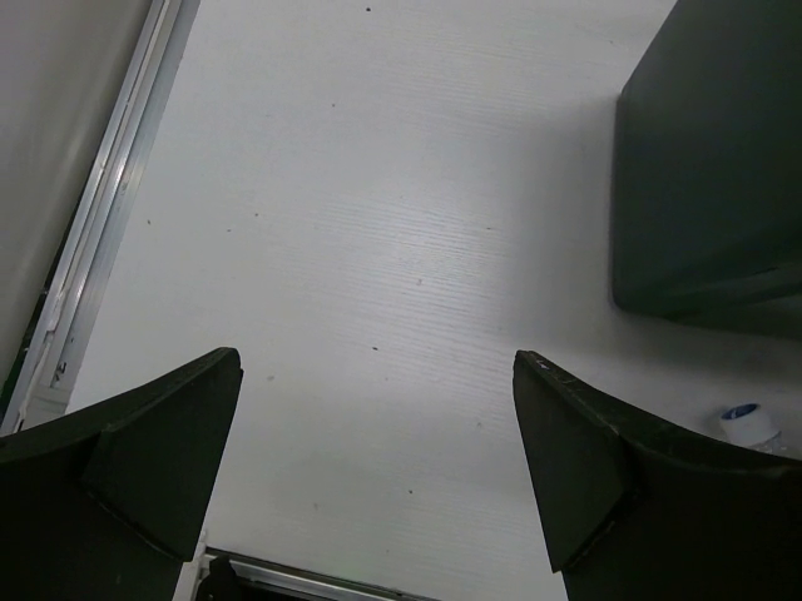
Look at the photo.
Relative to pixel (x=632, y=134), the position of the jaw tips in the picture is lower.
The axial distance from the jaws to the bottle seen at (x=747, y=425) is 89 mm.
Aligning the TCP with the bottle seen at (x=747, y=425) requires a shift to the right.
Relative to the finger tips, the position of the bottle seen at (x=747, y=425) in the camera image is lower.
